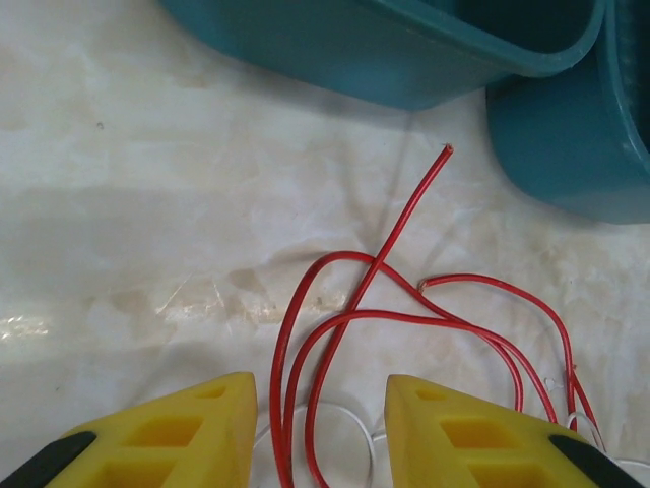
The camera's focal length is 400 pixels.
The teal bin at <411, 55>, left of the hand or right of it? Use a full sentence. Measured against the claw, the teal bin at <411, 55> lies right.
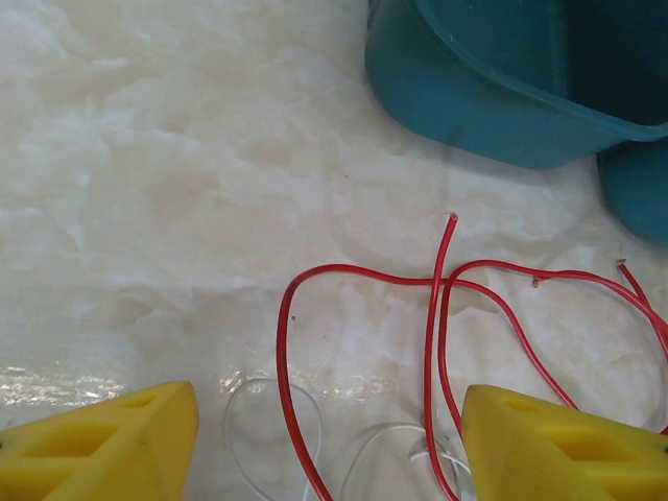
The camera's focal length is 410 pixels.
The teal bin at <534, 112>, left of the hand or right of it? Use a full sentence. Measured against the claw, the teal bin at <534, 112> lies right.
